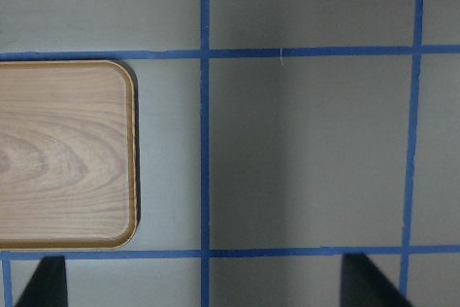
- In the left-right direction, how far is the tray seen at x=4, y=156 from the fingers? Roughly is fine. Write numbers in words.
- two hundred two millimetres to the left
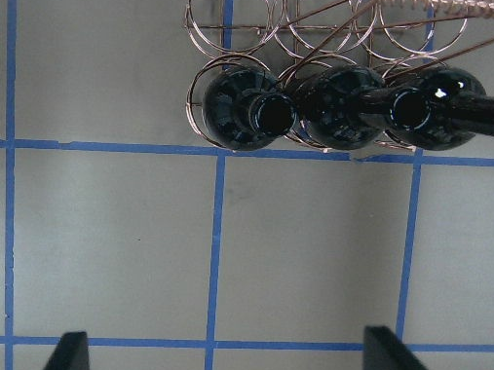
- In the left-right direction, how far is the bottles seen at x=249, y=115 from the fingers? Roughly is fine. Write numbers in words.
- twenty-five millimetres to the right
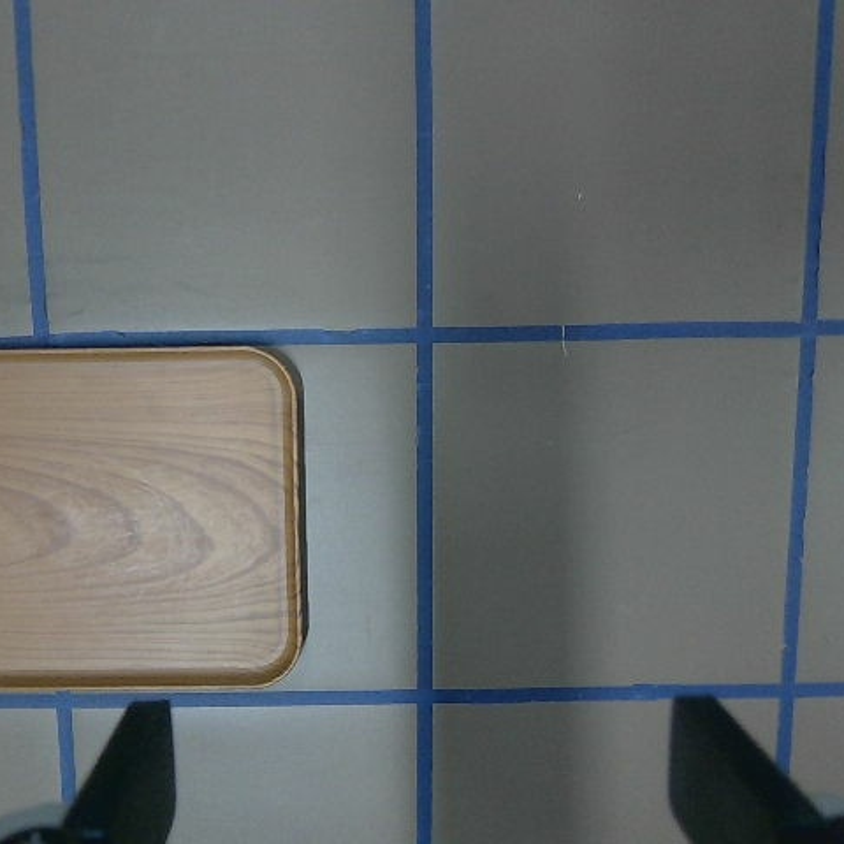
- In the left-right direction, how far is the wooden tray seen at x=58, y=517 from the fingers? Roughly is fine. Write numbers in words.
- two hundred four millimetres to the left
